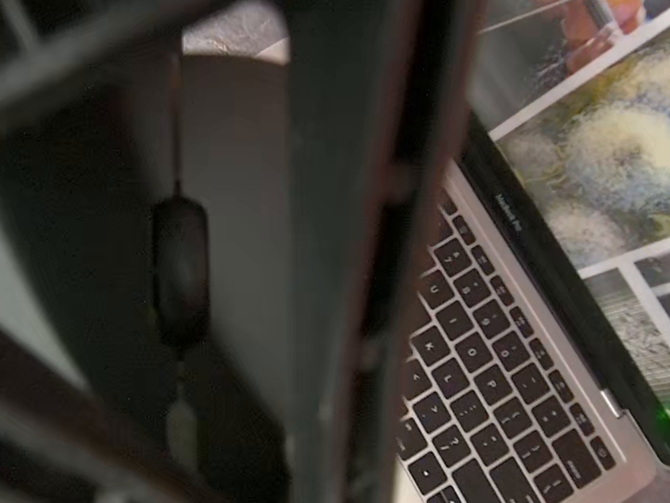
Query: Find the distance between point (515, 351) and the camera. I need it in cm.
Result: 34.4 centimeters
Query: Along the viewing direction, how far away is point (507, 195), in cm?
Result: 35.3 centimeters
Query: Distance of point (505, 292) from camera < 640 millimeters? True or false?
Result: true
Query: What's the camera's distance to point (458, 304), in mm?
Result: 340 millimeters
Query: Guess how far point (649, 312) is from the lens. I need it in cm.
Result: 33.0 centimeters
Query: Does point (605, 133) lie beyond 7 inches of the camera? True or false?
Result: true
